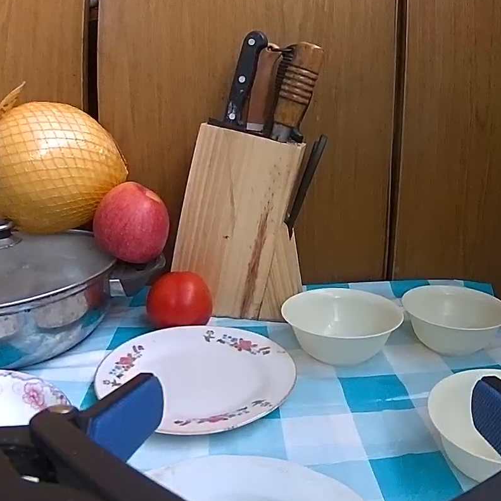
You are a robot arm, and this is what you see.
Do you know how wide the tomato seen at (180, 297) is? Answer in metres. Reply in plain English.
About 0.069 m.
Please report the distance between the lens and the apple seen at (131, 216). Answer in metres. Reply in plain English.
It's about 0.436 m away.
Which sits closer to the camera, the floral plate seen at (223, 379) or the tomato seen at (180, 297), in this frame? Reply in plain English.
The floral plate, I think.
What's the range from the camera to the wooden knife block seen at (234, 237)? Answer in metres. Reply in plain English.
The camera is 0.504 m from the wooden knife block seen at (234, 237).
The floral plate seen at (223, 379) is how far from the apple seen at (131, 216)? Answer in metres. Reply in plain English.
Somewhere around 0.182 m.
